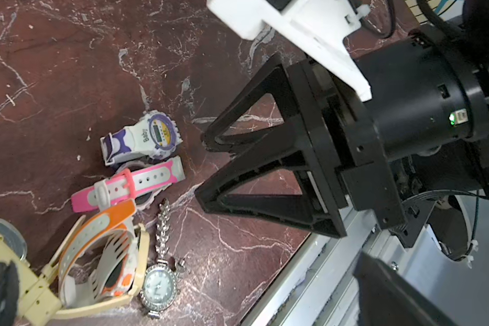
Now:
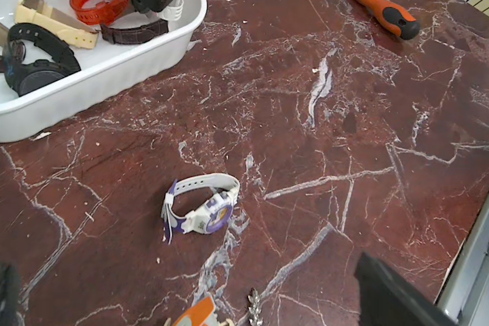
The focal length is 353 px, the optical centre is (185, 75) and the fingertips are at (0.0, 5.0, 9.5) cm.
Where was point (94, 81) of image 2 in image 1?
out of view
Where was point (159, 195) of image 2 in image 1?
[91, 97]
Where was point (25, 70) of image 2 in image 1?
out of view
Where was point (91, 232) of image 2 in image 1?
[10, 116]
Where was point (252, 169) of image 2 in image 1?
[186, 92]
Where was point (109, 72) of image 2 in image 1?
out of view
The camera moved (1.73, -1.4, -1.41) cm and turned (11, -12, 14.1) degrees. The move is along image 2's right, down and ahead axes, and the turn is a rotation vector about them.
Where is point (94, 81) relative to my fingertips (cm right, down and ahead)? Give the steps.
Same point in image 1: out of view, so can't triangulate
Depth by eye ≈ 28.6 cm
Right of the camera = (x − centre x) × depth / focal length = (94 − 185) × 28.6 / 353 = -7.4 cm
Down from the camera = (y − centre y) × depth / focal length = (81 − 75) × 28.6 / 353 = 0.5 cm
Offset = (right, down, depth) − fingertips = (-7.4, 0.5, 28.6) − (0.0, 5.0, 9.5) = (-7.4, -4.5, 19.1) cm
Between the fingers? no
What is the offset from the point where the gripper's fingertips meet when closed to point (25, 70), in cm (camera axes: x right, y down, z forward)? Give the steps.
Same point in image 1: out of view, so can't triangulate
Depth by eye ≈ 28.4 cm
Right of the camera = (x − centre x) × depth / focal length = (25 − 185) × 28.4 / 353 = -12.9 cm
Down from the camera = (y − centre y) × depth / focal length = (70 − 75) × 28.4 / 353 = -0.4 cm
Offset = (right, down, depth) − fingertips = (-12.9, -0.4, 28.4) − (0.0, 5.0, 9.5) = (-12.9, -5.4, 18.9) cm
Between the fingers? no
